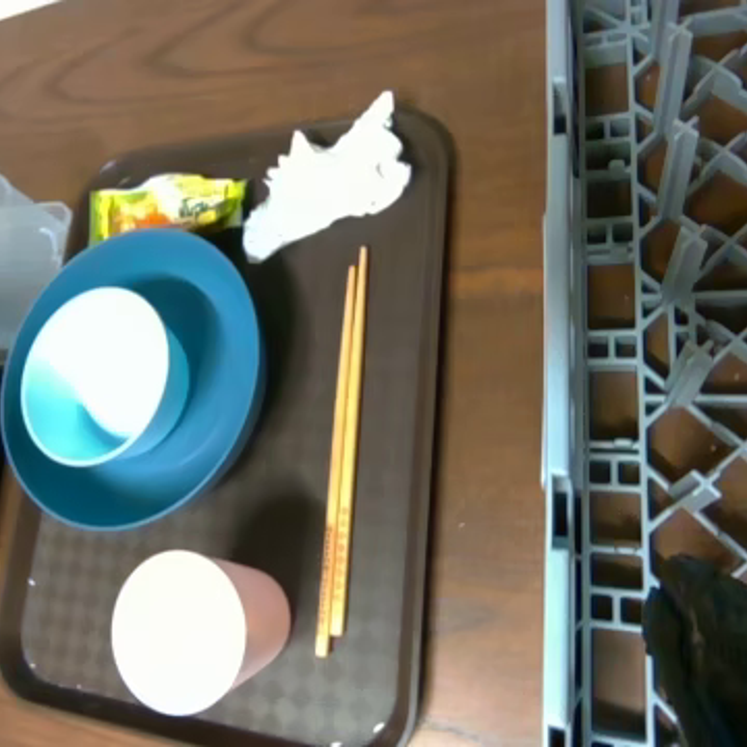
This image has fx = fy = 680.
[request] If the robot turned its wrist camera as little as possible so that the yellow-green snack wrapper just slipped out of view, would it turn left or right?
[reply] Right.
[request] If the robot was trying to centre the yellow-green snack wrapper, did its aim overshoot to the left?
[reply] No.
